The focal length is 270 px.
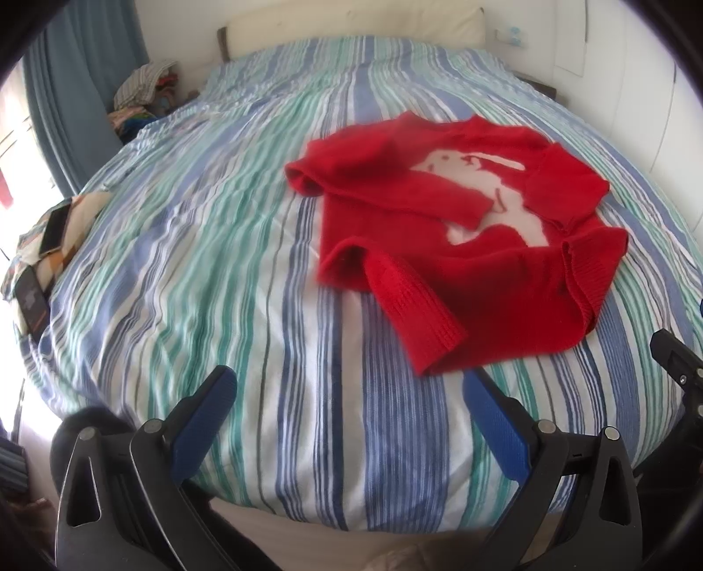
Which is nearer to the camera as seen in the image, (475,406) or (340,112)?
(475,406)

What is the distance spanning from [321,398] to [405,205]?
0.19 meters

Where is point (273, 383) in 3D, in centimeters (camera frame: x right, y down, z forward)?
(-5.0, 6.1, 16.9)

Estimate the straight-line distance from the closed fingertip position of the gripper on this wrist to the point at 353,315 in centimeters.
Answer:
6.2

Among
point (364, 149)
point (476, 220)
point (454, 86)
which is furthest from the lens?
point (454, 86)

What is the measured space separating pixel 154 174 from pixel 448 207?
56.7cm

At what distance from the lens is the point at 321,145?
338 mm

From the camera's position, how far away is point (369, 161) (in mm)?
271

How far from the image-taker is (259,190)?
304 millimetres

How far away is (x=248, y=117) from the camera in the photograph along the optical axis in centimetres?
54.1

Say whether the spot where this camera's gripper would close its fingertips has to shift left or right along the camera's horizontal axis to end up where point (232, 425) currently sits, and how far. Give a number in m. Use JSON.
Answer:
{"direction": "left", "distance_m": 0.077}

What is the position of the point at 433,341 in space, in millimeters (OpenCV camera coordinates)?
(51, 30, 155)

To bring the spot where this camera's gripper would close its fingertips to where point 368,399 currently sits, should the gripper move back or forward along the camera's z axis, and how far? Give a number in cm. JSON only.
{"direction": "forward", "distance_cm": 2.6}

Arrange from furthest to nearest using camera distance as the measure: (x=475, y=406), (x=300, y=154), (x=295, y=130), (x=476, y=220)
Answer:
(x=295, y=130) → (x=300, y=154) → (x=476, y=220) → (x=475, y=406)

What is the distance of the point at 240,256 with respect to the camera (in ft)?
0.78

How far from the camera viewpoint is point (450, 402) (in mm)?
148

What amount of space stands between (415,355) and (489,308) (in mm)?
62

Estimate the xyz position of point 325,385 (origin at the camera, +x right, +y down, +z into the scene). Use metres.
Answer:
(-0.014, 0.060, 0.164)

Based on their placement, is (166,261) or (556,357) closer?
(556,357)

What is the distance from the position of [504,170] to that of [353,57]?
122.7cm

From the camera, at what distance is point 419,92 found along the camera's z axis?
52.5 centimetres

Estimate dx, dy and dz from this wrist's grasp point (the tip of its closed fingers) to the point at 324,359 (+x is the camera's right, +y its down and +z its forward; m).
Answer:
(-0.015, 0.010, 0.044)

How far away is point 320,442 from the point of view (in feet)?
0.48

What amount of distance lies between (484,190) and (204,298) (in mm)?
309

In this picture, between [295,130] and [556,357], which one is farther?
[295,130]

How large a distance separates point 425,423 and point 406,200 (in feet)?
0.68

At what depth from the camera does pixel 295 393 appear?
0.16 meters
